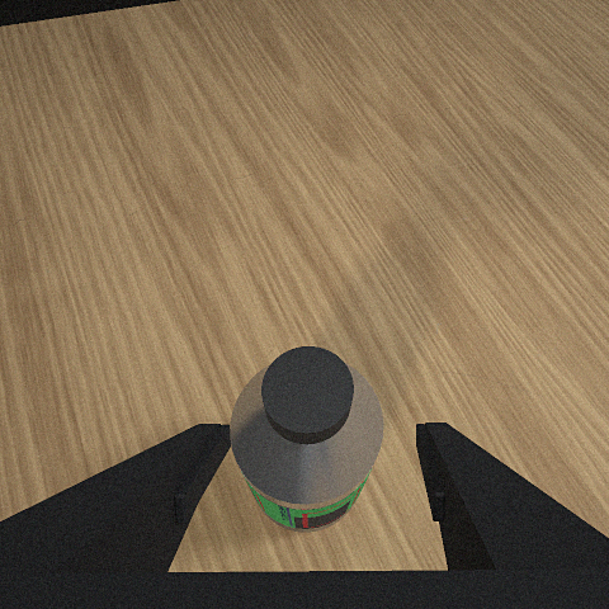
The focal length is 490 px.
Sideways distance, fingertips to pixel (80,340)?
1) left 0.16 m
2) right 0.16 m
1
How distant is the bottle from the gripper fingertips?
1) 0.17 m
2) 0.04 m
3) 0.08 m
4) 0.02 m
2
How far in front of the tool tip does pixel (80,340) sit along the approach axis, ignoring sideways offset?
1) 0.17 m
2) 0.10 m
1
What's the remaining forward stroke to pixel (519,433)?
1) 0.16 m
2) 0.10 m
1
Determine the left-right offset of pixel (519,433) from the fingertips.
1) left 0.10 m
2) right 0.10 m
2
